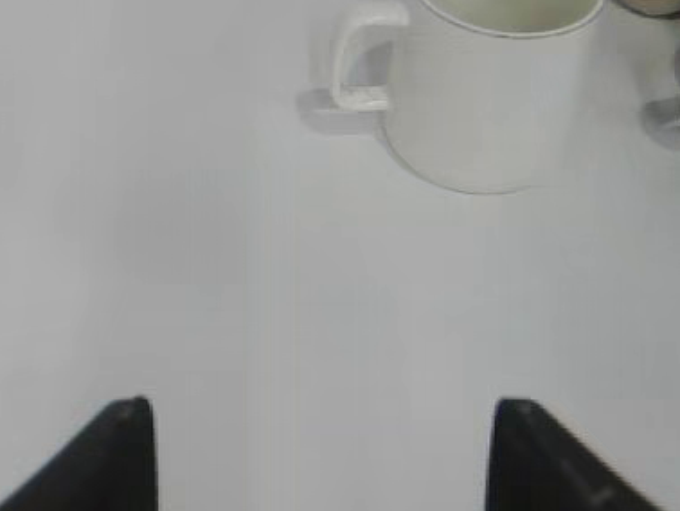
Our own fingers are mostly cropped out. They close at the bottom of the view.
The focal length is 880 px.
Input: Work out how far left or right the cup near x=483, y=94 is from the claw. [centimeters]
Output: Right: 7.2 centimetres.
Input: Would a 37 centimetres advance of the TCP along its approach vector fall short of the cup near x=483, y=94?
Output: No.
